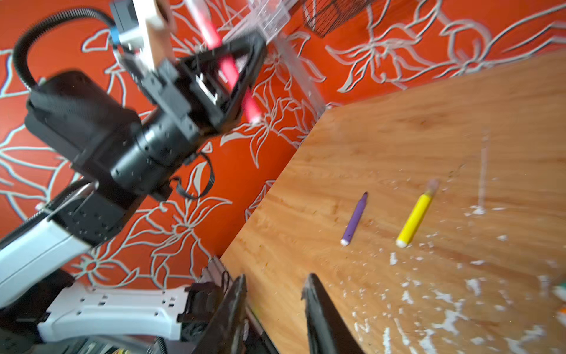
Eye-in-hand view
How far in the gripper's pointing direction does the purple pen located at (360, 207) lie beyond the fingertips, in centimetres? 28.3 centimetres
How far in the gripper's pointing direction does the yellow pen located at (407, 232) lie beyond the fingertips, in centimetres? 18.7 centimetres
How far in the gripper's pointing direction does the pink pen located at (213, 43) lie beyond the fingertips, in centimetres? 15.5 centimetres
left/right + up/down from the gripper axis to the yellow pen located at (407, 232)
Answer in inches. 8.7 inches to the right, 5.8 inches down
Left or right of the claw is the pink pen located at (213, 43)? Left
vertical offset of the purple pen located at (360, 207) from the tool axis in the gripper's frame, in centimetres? 16.8 centimetres down
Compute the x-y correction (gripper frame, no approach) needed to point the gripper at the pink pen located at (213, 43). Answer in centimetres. 5.6 centimetres to the left, 10.4 centimetres up
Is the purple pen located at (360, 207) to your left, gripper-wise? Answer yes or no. No
